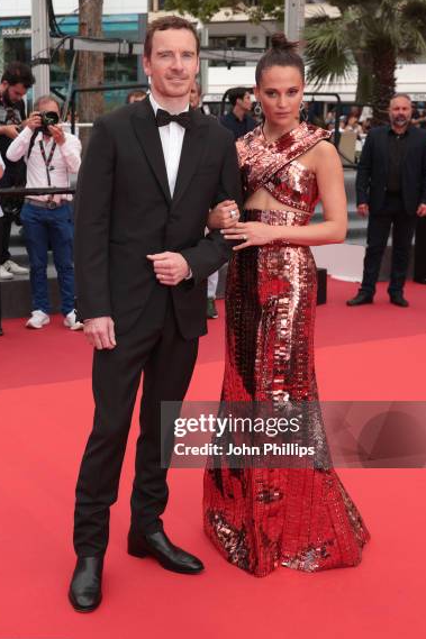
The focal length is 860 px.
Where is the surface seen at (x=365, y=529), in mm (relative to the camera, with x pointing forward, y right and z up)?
(3167, 562, -773)

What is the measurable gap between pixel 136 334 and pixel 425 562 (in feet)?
4.39

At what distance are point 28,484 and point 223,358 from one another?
2376 mm

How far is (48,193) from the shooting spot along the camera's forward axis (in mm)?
6415

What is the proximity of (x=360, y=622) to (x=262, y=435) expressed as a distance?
2.18ft

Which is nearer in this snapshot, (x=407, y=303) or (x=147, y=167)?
(x=147, y=167)

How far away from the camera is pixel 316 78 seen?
1317 cm

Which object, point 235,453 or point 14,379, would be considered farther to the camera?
point 14,379

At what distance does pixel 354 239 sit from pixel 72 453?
22.1 ft

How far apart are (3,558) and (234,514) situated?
814 millimetres

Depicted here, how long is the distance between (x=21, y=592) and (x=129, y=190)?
133 centimetres

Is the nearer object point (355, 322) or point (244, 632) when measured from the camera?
point (244, 632)

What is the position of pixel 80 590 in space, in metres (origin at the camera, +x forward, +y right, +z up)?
(2.66, -0.41, -0.84)

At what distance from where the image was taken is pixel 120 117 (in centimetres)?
251

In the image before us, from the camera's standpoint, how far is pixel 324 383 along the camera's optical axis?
17.2 feet

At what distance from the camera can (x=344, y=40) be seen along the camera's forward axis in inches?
489

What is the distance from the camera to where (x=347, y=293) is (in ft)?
27.8

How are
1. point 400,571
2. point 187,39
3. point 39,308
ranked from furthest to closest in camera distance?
point 39,308
point 400,571
point 187,39

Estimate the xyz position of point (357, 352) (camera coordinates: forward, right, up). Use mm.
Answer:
(6077, 1024, -230)

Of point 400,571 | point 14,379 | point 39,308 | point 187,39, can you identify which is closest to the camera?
point 187,39

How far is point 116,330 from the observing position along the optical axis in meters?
2.59

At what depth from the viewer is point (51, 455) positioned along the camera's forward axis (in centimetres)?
397

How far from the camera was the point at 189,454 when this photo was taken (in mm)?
3953
